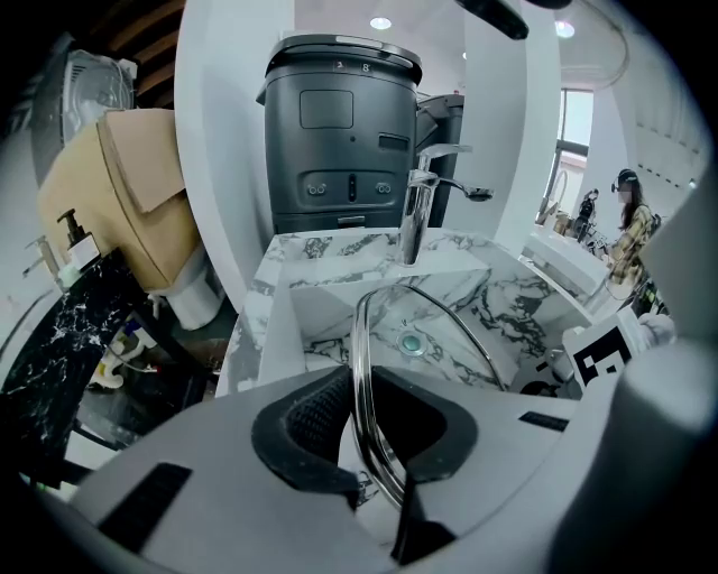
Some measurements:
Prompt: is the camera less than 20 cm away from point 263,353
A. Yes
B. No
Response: A

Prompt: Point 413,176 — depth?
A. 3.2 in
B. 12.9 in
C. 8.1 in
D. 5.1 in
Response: C

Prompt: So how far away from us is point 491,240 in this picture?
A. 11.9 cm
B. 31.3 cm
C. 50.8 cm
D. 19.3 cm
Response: B

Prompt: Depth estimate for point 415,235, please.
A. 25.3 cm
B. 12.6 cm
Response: A

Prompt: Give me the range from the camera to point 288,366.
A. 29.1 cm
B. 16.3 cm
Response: B

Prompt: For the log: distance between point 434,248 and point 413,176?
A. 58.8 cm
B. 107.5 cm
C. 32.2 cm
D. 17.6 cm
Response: D

